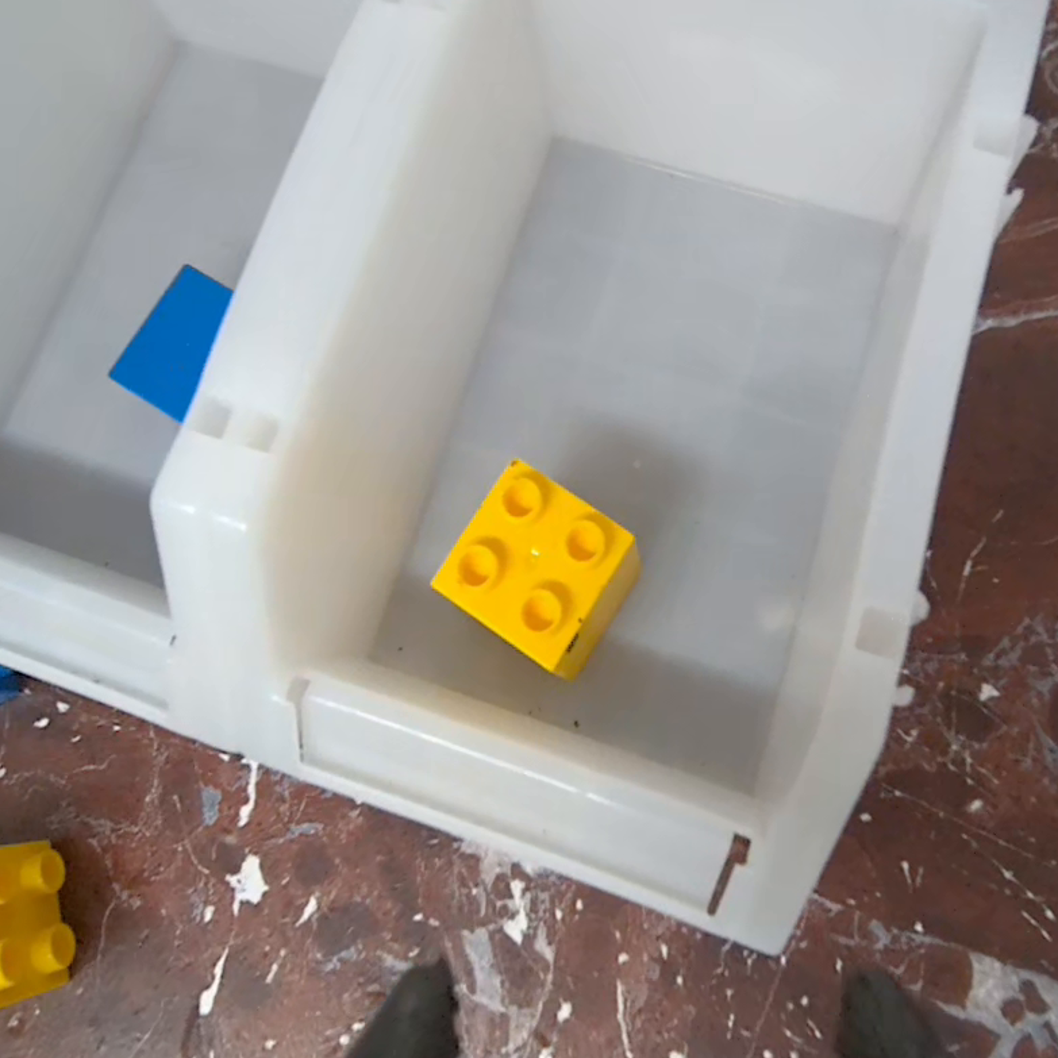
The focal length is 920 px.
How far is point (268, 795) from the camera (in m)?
0.226
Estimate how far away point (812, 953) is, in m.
0.210
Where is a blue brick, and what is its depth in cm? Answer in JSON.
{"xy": [158, 366], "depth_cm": 21.8}
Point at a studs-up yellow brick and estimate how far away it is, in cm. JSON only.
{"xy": [537, 574], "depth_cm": 19.2}
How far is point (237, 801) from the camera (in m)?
0.227
